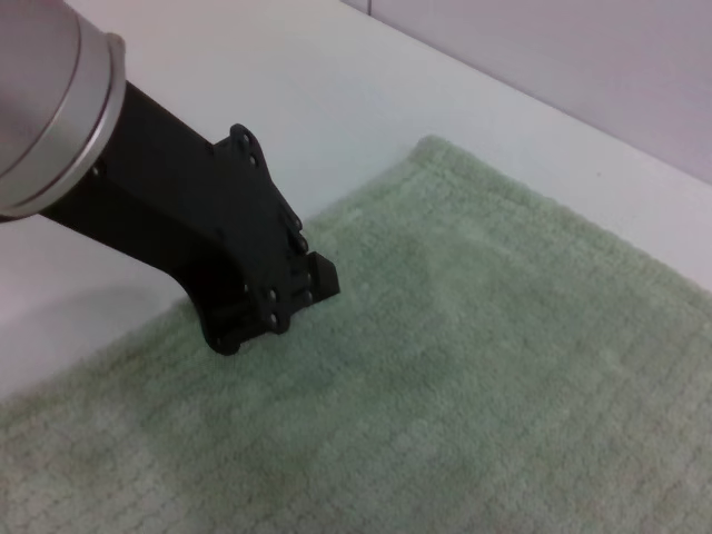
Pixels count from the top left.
sensor-to-spot at (594,501) distance (mm): 260
the spot at (147,347) to the spot at (668,223) straight line (mm): 284
the spot at (658,312) camera range (mm): 325
the spot at (147,347) depth (mm): 298
